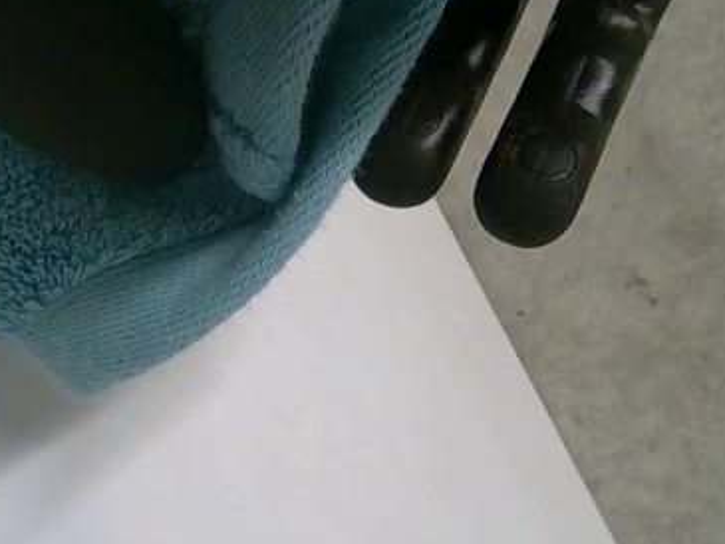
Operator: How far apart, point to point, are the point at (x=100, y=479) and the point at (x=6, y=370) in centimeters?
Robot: 3.6
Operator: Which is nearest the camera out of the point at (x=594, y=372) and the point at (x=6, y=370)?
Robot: point at (x=6, y=370)
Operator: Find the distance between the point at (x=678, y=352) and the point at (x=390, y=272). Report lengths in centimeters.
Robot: 27.7
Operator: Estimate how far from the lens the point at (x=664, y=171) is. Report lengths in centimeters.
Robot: 58.9
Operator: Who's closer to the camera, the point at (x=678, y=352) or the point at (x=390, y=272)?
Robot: point at (x=390, y=272)
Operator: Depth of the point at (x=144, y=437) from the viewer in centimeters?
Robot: 21.1
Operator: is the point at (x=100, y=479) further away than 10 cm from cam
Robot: yes
